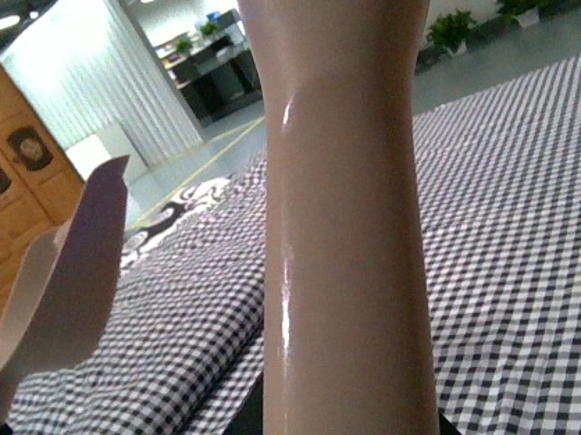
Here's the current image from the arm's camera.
the beige handle at pixel (x=346, y=271) range from camera: 0.073 meters
3D dist the surface at (x=394, y=117) to the surface at (x=324, y=428): 0.045 meters
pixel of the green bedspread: no green bedspread visible
